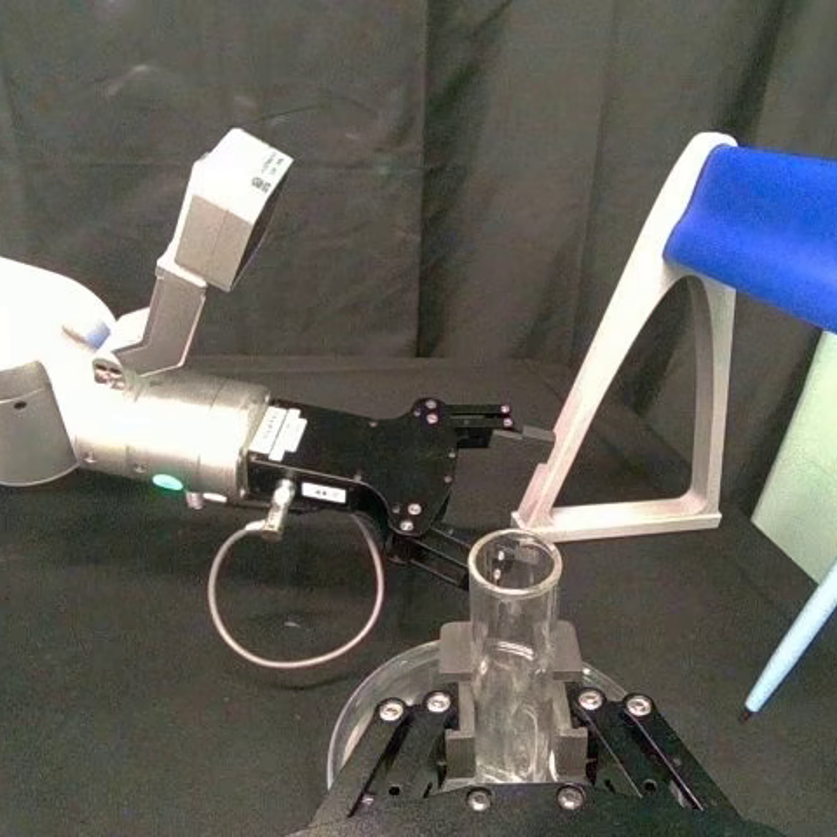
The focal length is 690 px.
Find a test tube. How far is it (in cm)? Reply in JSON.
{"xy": [513, 565], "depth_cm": 13.9}
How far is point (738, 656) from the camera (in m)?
0.416
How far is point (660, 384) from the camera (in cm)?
89.2
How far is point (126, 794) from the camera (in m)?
0.291
